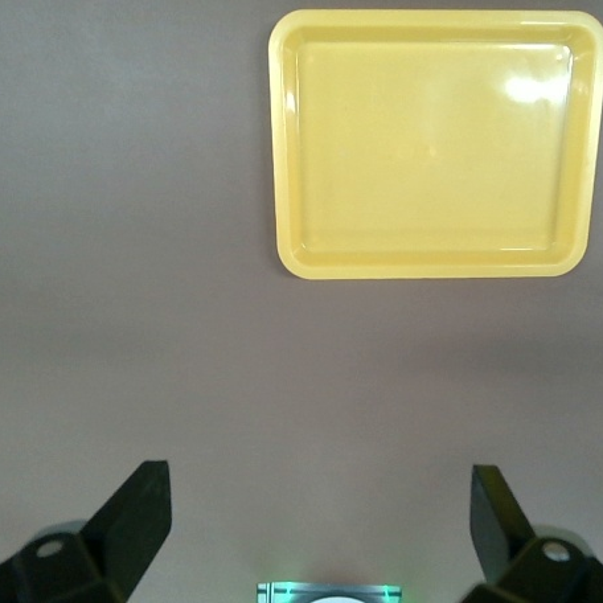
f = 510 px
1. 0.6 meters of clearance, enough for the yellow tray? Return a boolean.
True
